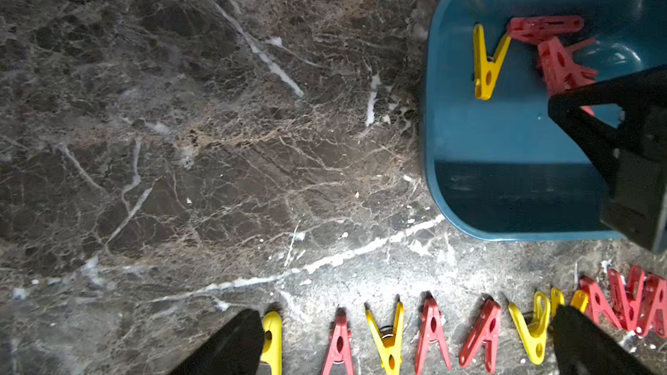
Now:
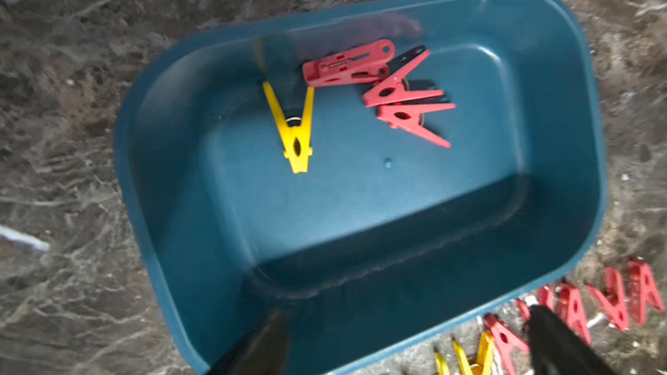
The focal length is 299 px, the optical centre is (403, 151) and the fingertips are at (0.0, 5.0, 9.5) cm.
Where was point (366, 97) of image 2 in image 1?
[543, 59]
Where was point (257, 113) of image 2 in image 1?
[463, 46]
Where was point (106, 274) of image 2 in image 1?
[329, 129]
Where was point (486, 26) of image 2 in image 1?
[640, 30]
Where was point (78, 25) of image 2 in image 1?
out of view
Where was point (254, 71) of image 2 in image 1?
[476, 13]
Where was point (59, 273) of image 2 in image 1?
[303, 116]
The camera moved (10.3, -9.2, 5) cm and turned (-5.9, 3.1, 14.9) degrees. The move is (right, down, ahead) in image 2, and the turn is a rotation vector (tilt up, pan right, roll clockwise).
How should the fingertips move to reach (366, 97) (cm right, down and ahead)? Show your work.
Match in image 1: (543, 59)
Lens distortion: small
Without the rotation = (543, 59) rotated by (5.9, -3.1, -14.9) degrees = (497, -5)
Disparity in x = 497 - 366 = 131 px
Pixels from centre = 497 - 403 = 94 px
Depth = (focal length · move right - pixels from centre · move ahead) / disparity = (299 · 10.3 - 94 · 5) / 131 = (3079.7 - 470) / 131 = 2609.7 / 131 = 19.9 cm
Right of the camera ≈ -2.4 cm
Down from the camera ≈ -3.4 cm
Offset = (right, down, depth) - fingertips = (-2.4, -3.4, 19.9) - (0.0, 5.0, 9.5) = (-2.4, -8.4, 10.4) cm
Between the fingers? no
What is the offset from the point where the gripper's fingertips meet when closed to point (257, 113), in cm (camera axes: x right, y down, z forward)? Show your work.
Match in image 1: (463, 46)
Lens distortion: small
Without the rotation = (463, 46) rotated by (5.9, -3.1, -14.9) degrees = (415, 1)
Disparity in x = 415 - 257 = 158 px
Pixels from centre = 415 - 403 = 12 px
Depth = (focal length · move right - pixels from centre · move ahead) / disparity = (299 · 10.3 - 12 · 5) / 158 = (3079.7 - 60) / 158 = 3019.7 / 158 = 19.1 cm
Right of the camera = (x - centre x) · depth / focal length = (257 - 403) · 19.1 / 299 = -9.3 cm
Down from the camera = (y - centre y) · depth / focal length = (113 - 151) · 19.1 / 299 = -2.4 cm
Offset = (right, down, depth) - fingertips = (-9.3, -2.4, 19.1) - (0.0, 5.0, 9.5) = (-9.3, -7.4, 9.6) cm
Between the fingers? no
